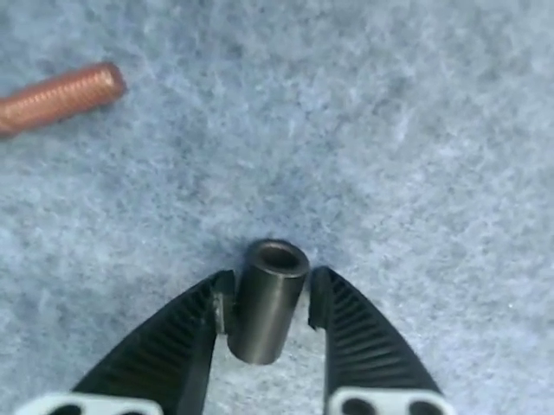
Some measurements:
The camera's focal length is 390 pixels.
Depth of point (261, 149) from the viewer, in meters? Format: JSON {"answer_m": 0.117}
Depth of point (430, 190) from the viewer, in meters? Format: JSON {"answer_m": 0.121}
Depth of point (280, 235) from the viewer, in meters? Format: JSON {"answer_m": 0.130}
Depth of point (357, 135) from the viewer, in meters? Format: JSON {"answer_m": 0.115}
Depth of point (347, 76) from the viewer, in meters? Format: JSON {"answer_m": 0.108}
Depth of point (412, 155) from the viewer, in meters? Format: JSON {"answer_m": 0.116}
